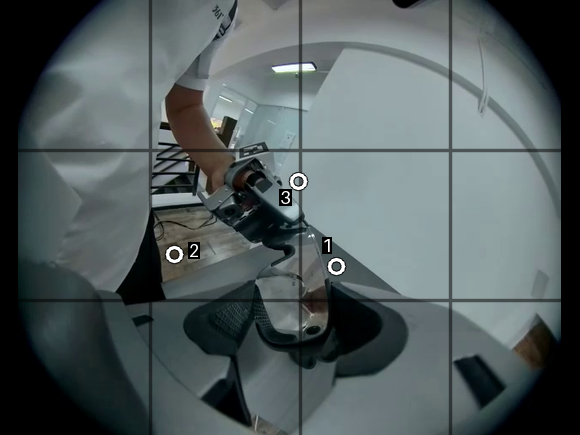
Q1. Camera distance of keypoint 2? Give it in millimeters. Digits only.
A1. 942

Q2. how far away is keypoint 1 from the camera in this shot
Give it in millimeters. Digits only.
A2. 599

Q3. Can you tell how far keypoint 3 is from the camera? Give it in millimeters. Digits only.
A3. 886

